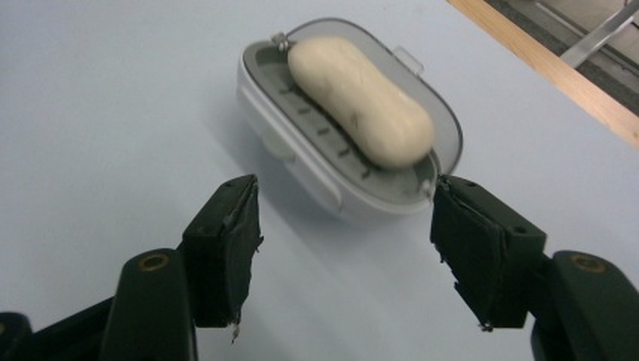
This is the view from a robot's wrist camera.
true distance the spot at pixel 470,218 to the spot at pixel 148,276:
75 mm.
pixel of the soap dish:
317,161
deeper object, the spot at pixel 208,279 vs the spot at pixel 92,20:
The spot at pixel 92,20.
